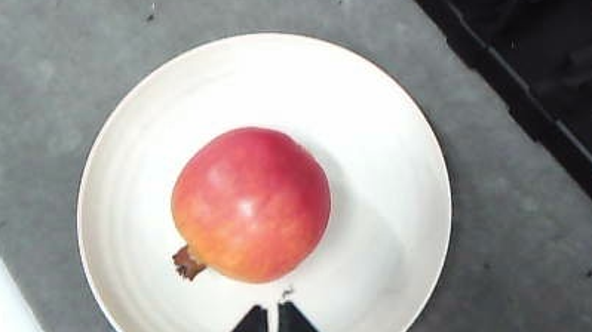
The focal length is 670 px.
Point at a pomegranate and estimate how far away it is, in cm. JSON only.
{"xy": [252, 194], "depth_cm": 31.2}
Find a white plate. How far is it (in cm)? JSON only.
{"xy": [365, 283], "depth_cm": 36.3}
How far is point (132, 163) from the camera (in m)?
0.39
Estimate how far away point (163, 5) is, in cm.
43.8
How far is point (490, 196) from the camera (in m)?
0.38
